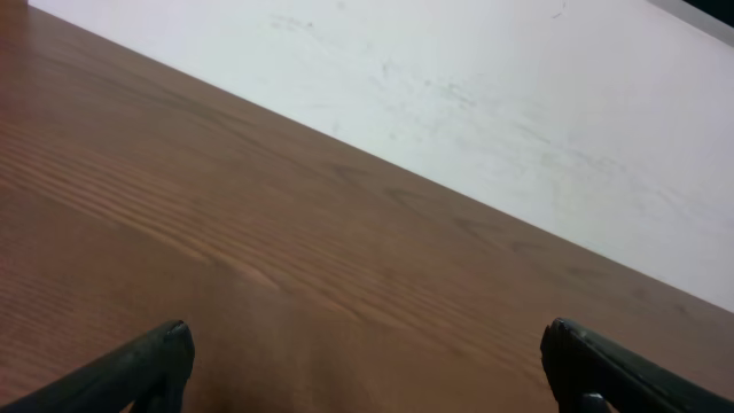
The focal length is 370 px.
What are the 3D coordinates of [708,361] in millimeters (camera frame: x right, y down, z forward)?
(476, 216, 518)

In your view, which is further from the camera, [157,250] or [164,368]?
[157,250]

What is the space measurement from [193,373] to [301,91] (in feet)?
1.430

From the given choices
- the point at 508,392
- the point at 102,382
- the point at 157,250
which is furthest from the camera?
the point at 508,392

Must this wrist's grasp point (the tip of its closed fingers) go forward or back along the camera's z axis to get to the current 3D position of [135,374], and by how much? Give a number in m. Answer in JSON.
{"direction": "back", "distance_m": 0.023}

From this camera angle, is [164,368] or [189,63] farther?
[189,63]

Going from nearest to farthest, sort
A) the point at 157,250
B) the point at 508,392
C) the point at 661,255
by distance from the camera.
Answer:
the point at 157,250 → the point at 508,392 → the point at 661,255

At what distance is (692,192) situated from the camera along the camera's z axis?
0.591 meters

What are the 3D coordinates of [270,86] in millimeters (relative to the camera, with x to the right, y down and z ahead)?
(-152, -186, 568)

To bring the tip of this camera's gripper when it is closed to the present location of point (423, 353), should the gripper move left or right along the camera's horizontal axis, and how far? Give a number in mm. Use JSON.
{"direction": "right", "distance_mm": 49}

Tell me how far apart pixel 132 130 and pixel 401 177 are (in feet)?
1.218

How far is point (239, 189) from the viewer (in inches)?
15.96

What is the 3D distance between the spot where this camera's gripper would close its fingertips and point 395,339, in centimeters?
24.5

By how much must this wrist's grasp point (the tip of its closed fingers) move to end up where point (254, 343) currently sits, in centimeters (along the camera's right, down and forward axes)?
(-8.2, 6.4, 17.3)

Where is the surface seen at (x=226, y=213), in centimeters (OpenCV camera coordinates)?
(-14.1, 0.6, 36.8)

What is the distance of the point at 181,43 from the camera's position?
550mm

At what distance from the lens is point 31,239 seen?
0.864ft

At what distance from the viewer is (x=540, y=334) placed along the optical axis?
414 mm

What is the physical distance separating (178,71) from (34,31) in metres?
0.175

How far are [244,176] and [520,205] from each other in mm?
448

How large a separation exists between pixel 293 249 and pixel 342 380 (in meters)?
0.137

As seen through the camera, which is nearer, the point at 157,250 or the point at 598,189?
the point at 157,250

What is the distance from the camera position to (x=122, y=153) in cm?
37.7

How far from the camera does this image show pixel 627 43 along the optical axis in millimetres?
499

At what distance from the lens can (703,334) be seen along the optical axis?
582 millimetres

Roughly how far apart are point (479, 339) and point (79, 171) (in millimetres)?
408

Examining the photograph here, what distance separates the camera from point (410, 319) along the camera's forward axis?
13.88 inches
